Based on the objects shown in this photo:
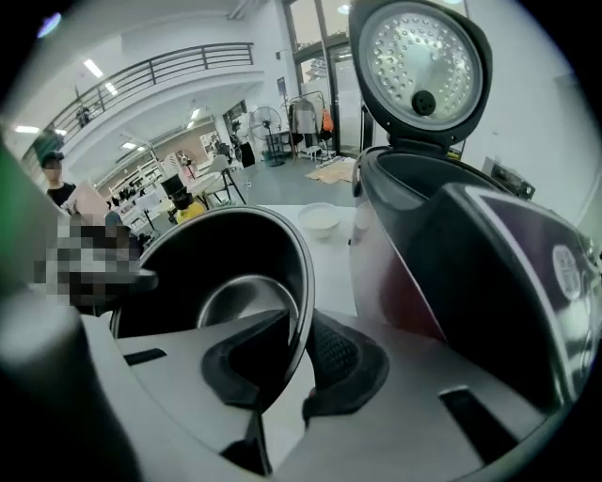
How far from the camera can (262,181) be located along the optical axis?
2.692 m

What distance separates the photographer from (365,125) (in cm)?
218.4

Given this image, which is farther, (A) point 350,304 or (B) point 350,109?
(B) point 350,109

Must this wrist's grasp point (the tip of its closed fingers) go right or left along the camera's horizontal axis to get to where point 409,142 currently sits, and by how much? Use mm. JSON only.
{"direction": "right", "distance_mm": 207}

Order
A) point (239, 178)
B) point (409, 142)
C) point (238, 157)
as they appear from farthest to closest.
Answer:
point (238, 157), point (239, 178), point (409, 142)

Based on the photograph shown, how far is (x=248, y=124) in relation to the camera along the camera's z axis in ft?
11.579

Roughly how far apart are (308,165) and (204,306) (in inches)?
127.67

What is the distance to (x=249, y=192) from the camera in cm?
238.9

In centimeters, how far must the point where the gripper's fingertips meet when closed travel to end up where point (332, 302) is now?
12.9

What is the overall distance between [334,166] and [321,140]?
0.911 meters

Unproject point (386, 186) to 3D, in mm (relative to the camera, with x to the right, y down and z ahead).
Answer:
(68, -40, 97)

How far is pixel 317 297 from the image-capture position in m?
0.221

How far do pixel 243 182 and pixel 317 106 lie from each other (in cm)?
231.8

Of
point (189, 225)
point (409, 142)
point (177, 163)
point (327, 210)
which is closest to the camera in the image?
point (189, 225)

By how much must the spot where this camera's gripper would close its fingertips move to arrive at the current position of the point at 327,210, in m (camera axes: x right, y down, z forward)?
(0.077, -0.121, 0.230)

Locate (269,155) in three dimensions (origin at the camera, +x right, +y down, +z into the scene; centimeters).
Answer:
(-83.7, -237.1, 369.4)

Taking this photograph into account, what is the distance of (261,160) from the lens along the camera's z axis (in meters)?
4.077

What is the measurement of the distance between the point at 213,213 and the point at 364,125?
3289mm

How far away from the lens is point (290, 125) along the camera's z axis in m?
2.652

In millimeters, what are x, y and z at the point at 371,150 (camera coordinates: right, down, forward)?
(112, -137, 185)

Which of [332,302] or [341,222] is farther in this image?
[341,222]

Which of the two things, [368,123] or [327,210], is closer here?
[327,210]

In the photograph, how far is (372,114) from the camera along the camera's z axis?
0.175m

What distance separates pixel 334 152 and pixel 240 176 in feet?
7.726

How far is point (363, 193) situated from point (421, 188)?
18.6 cm

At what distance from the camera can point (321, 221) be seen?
12.60 inches

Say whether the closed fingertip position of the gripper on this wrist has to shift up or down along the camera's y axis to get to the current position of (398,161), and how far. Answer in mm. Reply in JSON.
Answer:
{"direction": "up", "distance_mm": 177}
